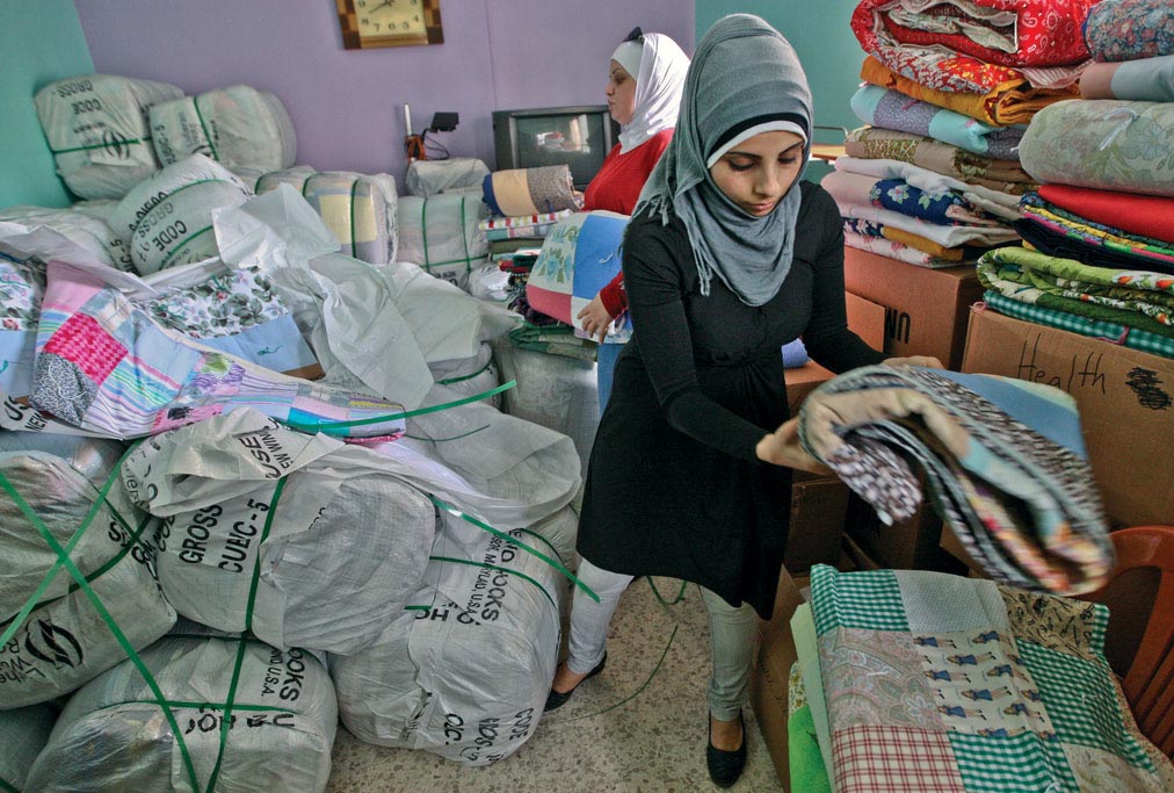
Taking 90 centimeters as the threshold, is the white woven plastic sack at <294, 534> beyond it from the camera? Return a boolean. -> true
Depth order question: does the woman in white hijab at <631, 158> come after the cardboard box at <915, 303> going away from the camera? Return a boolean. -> true
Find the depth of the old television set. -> 364 centimeters
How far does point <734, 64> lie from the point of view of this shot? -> 126 centimeters
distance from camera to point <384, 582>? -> 175 centimeters
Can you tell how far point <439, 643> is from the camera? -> 175 centimeters
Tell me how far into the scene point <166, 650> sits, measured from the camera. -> 172 centimeters
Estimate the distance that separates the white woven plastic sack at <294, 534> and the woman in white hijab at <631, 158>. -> 136 centimeters
